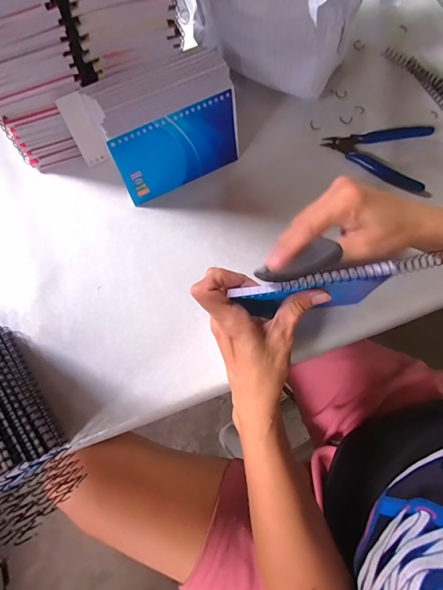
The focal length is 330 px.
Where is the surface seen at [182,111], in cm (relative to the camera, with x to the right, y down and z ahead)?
(-3.7, -17.3, 30.8)

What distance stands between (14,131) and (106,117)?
3.97 inches

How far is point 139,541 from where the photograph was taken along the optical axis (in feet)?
1.06

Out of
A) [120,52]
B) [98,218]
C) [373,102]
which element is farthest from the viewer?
[373,102]

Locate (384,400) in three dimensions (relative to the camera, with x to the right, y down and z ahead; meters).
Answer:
(0.216, 0.140, 0.433)

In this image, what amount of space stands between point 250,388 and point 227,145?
0.861ft

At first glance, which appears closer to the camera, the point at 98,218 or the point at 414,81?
the point at 98,218

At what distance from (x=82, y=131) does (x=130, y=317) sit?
0.651 feet

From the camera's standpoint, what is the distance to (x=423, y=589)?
193mm

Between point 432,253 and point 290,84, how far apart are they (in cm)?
24.9

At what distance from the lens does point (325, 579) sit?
0.24 meters

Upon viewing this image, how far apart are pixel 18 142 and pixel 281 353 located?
33.7 centimetres

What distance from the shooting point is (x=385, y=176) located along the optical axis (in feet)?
1.22

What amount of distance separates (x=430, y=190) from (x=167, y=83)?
305mm

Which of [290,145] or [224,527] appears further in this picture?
[290,145]

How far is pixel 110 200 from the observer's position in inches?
14.35

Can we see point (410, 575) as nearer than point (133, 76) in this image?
Yes

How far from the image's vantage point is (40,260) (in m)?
0.34

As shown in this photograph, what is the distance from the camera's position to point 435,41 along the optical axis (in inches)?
17.19

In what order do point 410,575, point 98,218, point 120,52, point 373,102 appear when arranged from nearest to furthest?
point 410,575 → point 120,52 → point 98,218 → point 373,102

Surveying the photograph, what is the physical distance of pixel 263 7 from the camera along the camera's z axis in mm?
300

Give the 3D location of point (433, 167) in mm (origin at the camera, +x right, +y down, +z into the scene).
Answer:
(245, -147, 378)

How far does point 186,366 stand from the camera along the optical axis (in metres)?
0.31
